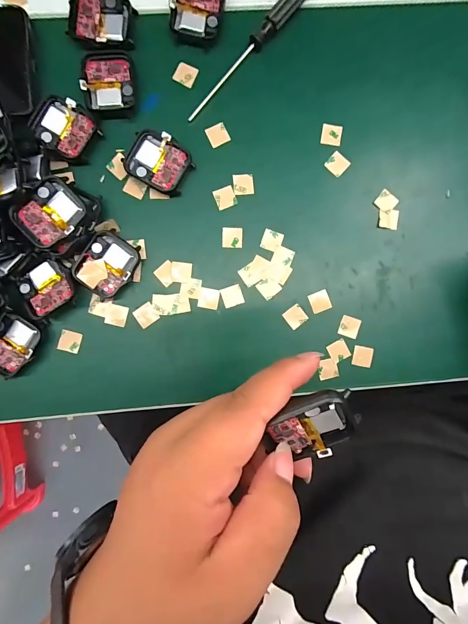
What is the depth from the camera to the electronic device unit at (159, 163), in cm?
24.6
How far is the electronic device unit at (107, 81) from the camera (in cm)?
24.2
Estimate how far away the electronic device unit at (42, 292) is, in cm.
24.0
